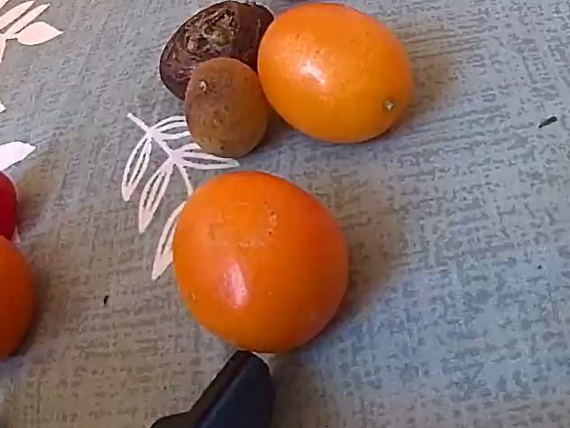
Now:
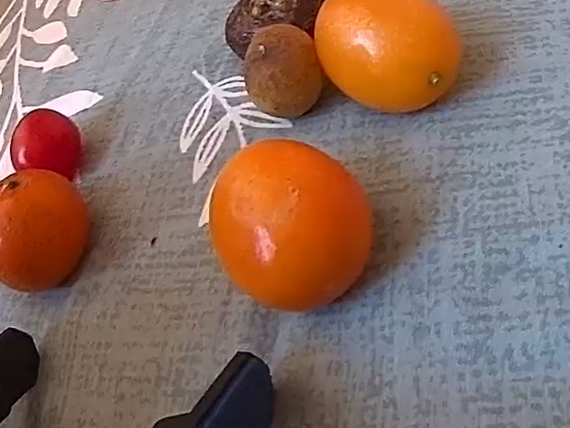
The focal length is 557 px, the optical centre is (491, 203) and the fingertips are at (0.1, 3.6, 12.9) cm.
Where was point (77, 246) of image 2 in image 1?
[25, 310]
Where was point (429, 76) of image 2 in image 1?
[383, 101]
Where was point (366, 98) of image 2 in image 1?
[317, 130]
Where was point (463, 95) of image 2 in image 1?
[416, 119]
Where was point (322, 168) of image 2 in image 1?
[290, 195]
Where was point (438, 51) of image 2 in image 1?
[390, 75]
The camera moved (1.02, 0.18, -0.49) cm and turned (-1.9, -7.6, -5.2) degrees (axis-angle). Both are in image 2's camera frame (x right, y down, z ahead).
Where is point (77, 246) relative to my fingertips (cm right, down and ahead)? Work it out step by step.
In image 1: (25, 310)
Lens distortion: too large to triangulate
Depth: about 13.2 cm
Right of the camera: about -12.4 cm
Down from the camera: about 1.3 cm
Offset = (right, down, depth) - fingertips = (-12.4, 1.3, 13.2) - (0.1, 3.6, 12.9) = (-12.5, -2.3, 0.3) cm
Is that point where the fingertips would close? no
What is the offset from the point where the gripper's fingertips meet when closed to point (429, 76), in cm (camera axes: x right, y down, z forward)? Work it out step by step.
In image 1: (383, 101)
Lens distortion: small
Without the rotation = (383, 101) rotated by (1.9, 7.6, 5.2) degrees = (468, 78)
Parallax in x = 468 - 429 = 39 px
Pixels from centre = 468 - 491 = -23 px
Depth = (focal length * move right - pixels from centre * move ahead) / parallax = (557 * 1.02 - (-23) * (-0.49)) / 39 = (568.14 - 11.27) / 39 = 556.87 / 39 = 14.3 cm
Right of the camera = (x - centre x) * depth / focal length = (429 - 491) * 14.3 / 557 = -1.6 cm
Down from the camera = (y - centre y) * depth / focal length = (76 - 203) * 14.3 / 557 = -3.3 cm
Offset = (right, down, depth) - fingertips = (-1.6, -3.3, 14.3) - (0.1, 3.6, 12.9) = (-1.7, -6.9, 1.4) cm
Is that point where the fingertips would close? no
